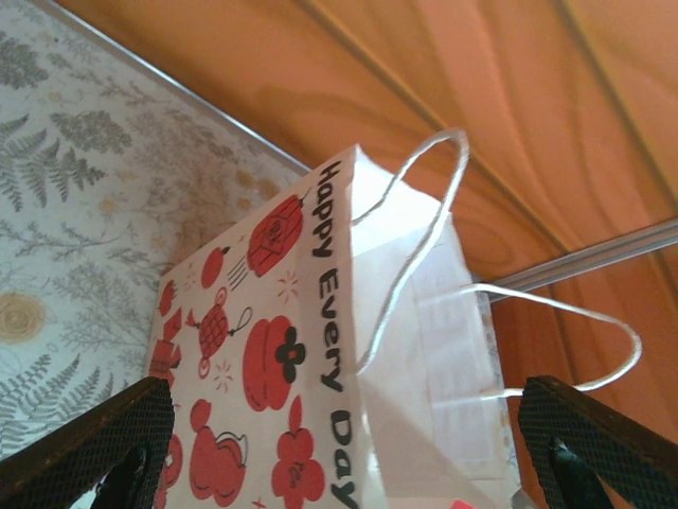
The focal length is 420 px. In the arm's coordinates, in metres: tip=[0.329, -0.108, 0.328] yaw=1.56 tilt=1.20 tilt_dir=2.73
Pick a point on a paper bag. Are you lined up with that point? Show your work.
Paper bag: at (265, 317)
Going straight down, the gripper lands at: (20, 476)
Offset right in the image ≈ 0.062 m
Offset up in the image ≈ 0.081 m
Image right, in the arm's axes = (cos(yaw), sin(yaw)) = (cos(1.56), sin(1.56)) = (0.011, 1.000)
Image up, in the arm's axes = (-sin(yaw), cos(yaw)) = (-1.000, 0.011)
Move = offset right × image right + offset up × image up = 0.062 × (0.011, 1.000) + 0.081 × (-1.000, 0.011) = (-0.080, 0.063) m
Target = tip + move = (0.329, -0.108) + (-0.080, 0.063) = (0.249, -0.045) m
Distance to move = √((-0.080)² + 0.063²) = 0.102 m
Lined up (within 0.02 m)? 0.102 ≥ 0.02, so no
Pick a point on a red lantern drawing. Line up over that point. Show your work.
Red lantern drawing: at (277, 232)
Going straight down, the gripper lands at: (20, 476)
Offset right in the image ≈ 0.058 m
Offset up in the image ≈ 0.137 m
Image right, in the arm's axes = (cos(yaw), sin(yaw)) = (cos(1.56), sin(1.56)) = (0.011, 1.000)
Image up, in the arm's axes = (-sin(yaw), cos(yaw)) = (-1.000, 0.011)
Move = offset right × image right + offset up × image up = 0.058 × (0.011, 1.000) + 0.137 × (-1.000, 0.011) = (-0.136, 0.060) m
Target = tip + move = (0.329, -0.108) + (-0.136, 0.060) = (0.193, -0.048) m
Distance to move = √((-0.136)² + 0.060²) = 0.149 m
Already lined up (within 0.02 m)? 0.149 ≥ 0.02, so no
